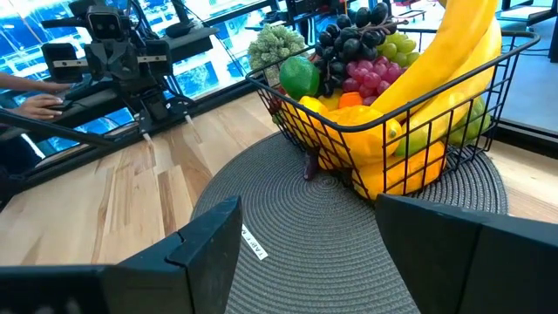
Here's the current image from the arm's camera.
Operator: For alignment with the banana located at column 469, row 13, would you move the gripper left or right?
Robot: right
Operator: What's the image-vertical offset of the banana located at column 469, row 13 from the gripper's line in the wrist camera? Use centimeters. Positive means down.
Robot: -8.6
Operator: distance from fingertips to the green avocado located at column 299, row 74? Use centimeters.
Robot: 28.3
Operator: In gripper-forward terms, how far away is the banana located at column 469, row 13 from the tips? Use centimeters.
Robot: 16.7
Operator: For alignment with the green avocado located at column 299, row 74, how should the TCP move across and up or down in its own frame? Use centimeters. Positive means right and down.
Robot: (0.9, -2.8)
